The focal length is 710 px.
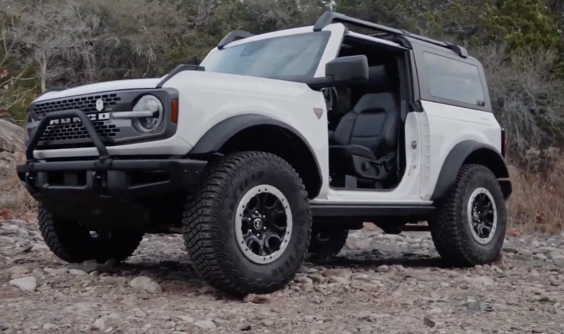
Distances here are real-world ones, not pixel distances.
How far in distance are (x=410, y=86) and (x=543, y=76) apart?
816 inches

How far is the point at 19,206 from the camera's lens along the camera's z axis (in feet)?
28.5

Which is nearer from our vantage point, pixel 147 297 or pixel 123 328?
pixel 123 328

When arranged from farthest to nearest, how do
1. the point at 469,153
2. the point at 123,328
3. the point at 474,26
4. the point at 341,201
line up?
the point at 474,26
the point at 469,153
the point at 341,201
the point at 123,328

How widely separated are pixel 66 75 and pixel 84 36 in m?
1.70

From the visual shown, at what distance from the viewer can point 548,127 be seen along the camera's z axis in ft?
76.5

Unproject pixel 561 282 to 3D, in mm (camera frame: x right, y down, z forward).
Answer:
(1897, 786, 4841)

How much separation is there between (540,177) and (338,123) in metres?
7.57

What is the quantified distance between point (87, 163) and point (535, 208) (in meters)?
7.21

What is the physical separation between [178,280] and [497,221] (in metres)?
2.90

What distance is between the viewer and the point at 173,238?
309 inches

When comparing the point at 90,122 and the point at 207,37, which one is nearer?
the point at 90,122

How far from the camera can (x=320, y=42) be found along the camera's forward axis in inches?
199

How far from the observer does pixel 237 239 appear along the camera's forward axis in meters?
3.87

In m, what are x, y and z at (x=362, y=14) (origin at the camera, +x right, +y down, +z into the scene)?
(3.45, -6.58, 30.51)

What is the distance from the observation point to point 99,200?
3.85 meters

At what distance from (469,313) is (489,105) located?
10.8 ft

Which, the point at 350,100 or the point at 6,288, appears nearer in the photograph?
the point at 6,288

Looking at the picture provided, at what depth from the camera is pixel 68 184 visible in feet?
13.1

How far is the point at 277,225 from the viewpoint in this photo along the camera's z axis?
13.6ft

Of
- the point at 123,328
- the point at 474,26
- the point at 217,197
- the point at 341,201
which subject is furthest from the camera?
the point at 474,26

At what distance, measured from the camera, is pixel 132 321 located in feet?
10.7

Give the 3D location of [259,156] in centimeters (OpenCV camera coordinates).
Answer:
(-13, -6, 405)
